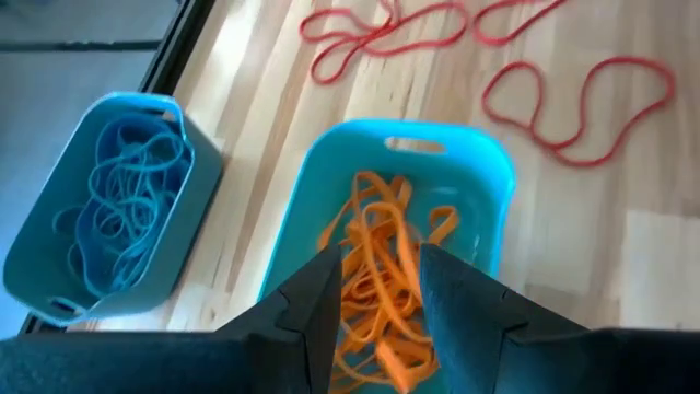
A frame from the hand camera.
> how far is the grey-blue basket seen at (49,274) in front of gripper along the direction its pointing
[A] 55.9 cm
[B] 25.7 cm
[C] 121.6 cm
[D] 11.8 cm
D
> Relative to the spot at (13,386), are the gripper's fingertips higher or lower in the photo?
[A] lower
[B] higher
B
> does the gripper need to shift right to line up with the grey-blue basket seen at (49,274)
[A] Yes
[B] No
B
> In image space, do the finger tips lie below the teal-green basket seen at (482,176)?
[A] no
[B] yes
B
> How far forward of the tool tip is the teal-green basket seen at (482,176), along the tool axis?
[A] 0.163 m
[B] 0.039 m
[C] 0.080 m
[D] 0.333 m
C
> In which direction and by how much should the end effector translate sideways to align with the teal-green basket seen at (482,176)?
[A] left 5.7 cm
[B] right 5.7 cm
B
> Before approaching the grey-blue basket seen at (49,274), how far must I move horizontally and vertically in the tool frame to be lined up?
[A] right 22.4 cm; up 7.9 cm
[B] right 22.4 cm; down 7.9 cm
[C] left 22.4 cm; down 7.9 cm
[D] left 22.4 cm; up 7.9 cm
C
